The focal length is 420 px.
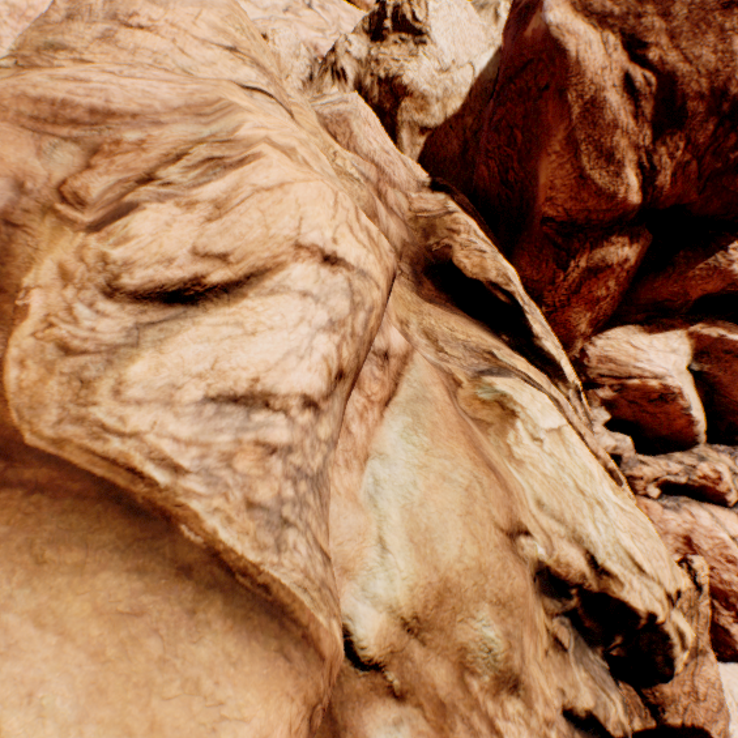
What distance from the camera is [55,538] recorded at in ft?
11.6

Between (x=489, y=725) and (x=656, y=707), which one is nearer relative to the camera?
(x=489, y=725)

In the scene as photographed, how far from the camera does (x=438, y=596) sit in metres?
5.15

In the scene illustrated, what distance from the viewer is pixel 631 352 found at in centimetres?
1310

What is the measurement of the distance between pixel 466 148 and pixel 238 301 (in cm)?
2207

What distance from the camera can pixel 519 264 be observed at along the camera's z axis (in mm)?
14260

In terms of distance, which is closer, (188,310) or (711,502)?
(188,310)

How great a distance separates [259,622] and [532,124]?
14.6 meters

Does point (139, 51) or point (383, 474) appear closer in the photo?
point (383, 474)

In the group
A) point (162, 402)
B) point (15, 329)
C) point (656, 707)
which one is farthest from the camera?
point (656, 707)

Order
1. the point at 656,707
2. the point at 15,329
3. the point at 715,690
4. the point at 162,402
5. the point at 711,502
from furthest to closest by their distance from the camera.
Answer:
1. the point at 711,502
2. the point at 715,690
3. the point at 656,707
4. the point at 15,329
5. the point at 162,402

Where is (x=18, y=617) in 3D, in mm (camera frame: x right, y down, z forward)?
(-2656, 1881, 3159)

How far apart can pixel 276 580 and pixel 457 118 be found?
968 inches

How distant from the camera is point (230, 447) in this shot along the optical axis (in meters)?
4.21

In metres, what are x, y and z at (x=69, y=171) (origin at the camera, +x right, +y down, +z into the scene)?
(-4.61, -3.04, 6.33)

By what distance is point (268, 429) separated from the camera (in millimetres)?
4229

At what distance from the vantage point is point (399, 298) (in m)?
10.6

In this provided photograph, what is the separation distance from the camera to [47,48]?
9.70 metres

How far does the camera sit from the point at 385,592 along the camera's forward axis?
5.00 metres

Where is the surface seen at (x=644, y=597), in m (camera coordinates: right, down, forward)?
(4.56, 3.78, 7.04)

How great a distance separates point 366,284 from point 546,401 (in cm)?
518

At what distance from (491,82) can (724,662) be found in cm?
2602

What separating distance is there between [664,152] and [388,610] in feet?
42.1
